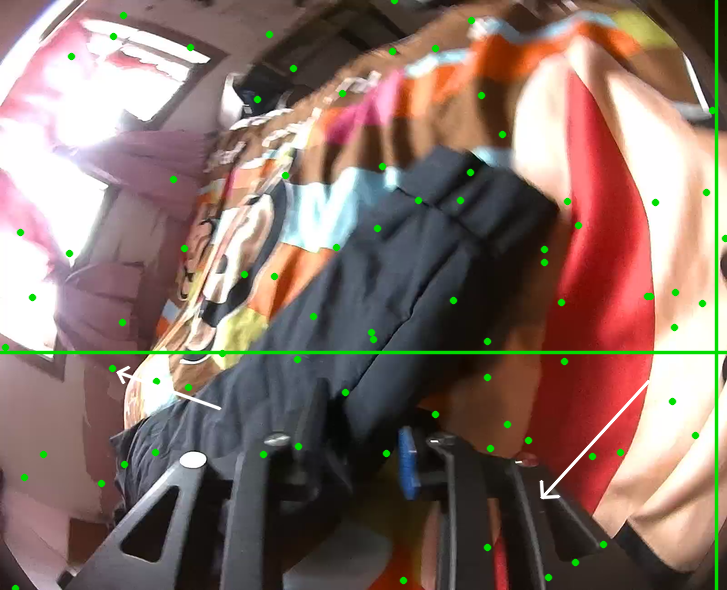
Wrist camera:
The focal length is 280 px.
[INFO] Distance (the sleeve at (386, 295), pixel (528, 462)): 8 centimetres
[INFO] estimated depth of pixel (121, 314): 84 centimetres
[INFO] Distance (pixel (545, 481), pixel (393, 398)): 6 centimetres
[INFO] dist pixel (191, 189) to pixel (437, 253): 120 centimetres
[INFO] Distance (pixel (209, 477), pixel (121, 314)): 120 centimetres
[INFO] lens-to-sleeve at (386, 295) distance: 11 centimetres
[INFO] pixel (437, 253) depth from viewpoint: 10 centimetres
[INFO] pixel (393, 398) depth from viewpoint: 9 centimetres
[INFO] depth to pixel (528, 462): 6 centimetres
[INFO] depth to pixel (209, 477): 6 centimetres
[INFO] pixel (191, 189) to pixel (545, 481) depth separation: 87 centimetres
